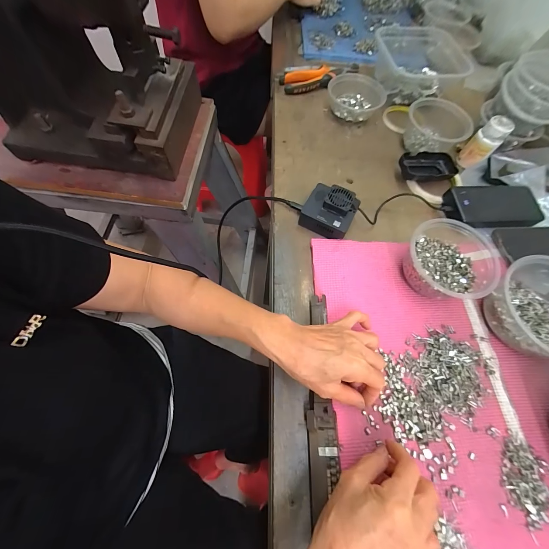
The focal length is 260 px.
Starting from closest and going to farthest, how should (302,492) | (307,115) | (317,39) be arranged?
(302,492), (307,115), (317,39)

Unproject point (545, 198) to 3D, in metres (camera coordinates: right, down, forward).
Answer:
(0.479, -0.134, 0.455)

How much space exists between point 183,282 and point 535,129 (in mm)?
663

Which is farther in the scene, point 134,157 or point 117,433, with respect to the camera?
point 134,157

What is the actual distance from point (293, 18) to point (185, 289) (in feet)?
2.53

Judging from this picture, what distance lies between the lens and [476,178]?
48.9 cm

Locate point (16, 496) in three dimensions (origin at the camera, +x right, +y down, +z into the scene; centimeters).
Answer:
(-18.1, 15.6, 18.1)

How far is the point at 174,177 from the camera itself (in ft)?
1.57

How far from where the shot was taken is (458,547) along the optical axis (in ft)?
0.86

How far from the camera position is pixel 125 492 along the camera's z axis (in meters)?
0.31

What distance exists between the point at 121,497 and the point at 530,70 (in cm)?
86.2

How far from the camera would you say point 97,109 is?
0.45m

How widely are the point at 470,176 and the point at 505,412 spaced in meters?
0.41

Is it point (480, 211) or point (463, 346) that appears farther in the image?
point (480, 211)

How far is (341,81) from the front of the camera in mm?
521

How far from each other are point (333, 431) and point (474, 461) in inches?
6.64

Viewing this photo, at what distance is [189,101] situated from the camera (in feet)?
1.62

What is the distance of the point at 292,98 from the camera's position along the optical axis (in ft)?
1.80

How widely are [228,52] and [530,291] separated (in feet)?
3.07

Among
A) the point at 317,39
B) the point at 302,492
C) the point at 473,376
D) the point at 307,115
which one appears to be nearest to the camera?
the point at 302,492

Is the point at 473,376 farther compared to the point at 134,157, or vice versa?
the point at 134,157

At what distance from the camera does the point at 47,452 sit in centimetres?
20.3

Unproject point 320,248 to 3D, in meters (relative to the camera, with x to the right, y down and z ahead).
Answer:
(0.071, -0.040, 0.395)
